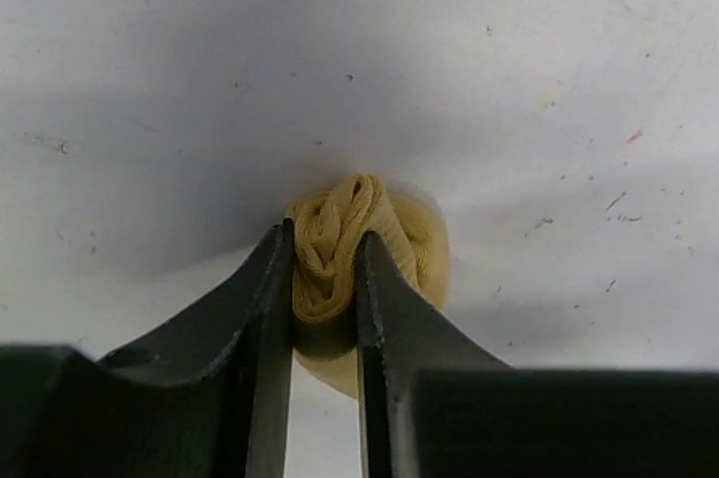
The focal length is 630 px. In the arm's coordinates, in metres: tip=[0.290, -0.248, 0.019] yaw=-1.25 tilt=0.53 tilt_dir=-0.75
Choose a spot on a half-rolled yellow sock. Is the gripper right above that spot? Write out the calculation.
Half-rolled yellow sock: at (333, 218)
Going straight down, the gripper lands at: (329, 242)
Gap right in the picture ≈ 0.001 m
Gap up in the picture ≈ 0.006 m
Picture right, in the arm's axes = (cos(yaw), sin(yaw)) = (cos(-1.25), sin(-1.25)) = (0.315, -0.949)
Picture up, in the arm's axes = (-sin(yaw), cos(yaw)) = (0.949, 0.315)
Move = gap right * picture right + gap up * picture up = 0.001 * (0.315, -0.949) + 0.006 * (0.949, 0.315) = (0.006, 0.001) m
Target = tip + move = (0.290, -0.248) + (0.006, 0.001) = (0.296, -0.247) m
Distance to move = sqrt(0.006^2 + 0.001^2) = 0.006 m
Lined up (within 0.02 m)? 0.006 < 0.02, so yes
